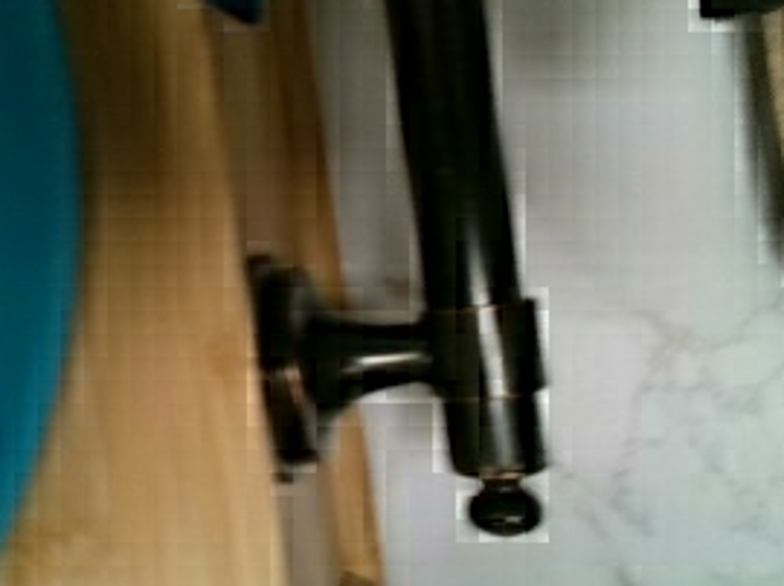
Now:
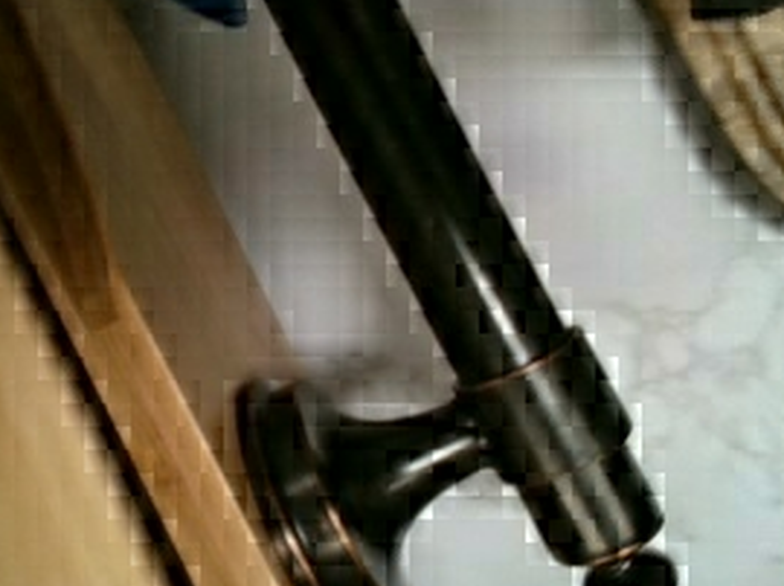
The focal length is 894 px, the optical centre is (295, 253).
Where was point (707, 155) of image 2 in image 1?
[770, 213]
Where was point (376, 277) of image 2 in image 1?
hidden
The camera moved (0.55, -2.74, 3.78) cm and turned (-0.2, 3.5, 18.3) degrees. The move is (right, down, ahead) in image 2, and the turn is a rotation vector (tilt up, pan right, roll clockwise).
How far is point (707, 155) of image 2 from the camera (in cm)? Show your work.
Same point in image 1: (770, 213)
Lens distortion: small
Without the rotation = (770, 213) rotated by (0.2, -3.5, -18.3) degrees = (668, 77)
Shift in y = 77 − 155 = -78 px
Pixels from centre = 77 − 253 = -176 px
Depth = (focal length × move down − pixels from centre × move ahead) / shift = (894 × (-2.74) − (-176) × 3.78) / (-78) = (-2449.56 − (-665.28)) / (-78) = -1784.28 / (-78) = 22.9 cm
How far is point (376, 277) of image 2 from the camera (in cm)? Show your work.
Same point in image 1: hidden, so can't triangulate
Estimated depth ≈ 24.3 cm
